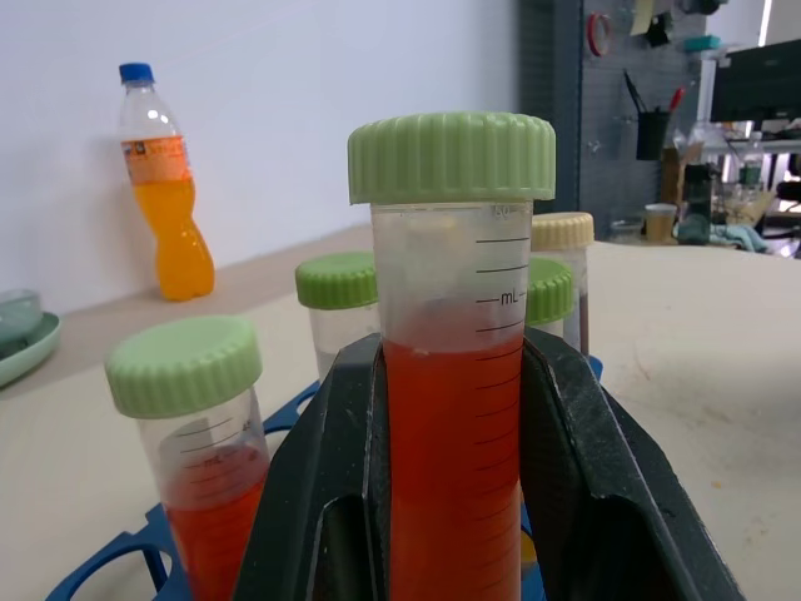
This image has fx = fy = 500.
1. what length is the orange bottle
Measure in metres.
I make the orange bottle about 0.244m.
2. How wide must the gripper open to fit around the orange bottle (metres)?
0.058m
3. Which of the green cap located at (188,366) or the orange bottle is the shorter distance from the camera?
That's the green cap.
